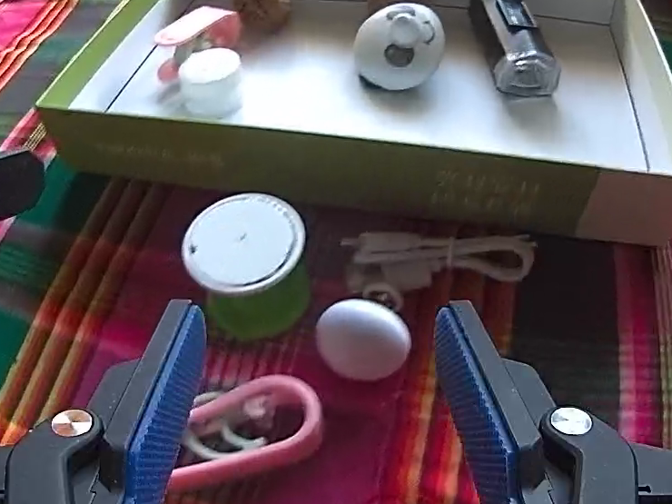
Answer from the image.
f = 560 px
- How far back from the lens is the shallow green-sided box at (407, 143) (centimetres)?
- 16.3 centimetres
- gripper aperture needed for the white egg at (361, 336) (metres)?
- 0.026 metres
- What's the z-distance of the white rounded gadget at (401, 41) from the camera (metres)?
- 0.230 metres
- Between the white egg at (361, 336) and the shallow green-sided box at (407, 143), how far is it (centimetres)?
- 5.8 centimetres
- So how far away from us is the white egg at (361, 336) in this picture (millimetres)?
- 143 millimetres
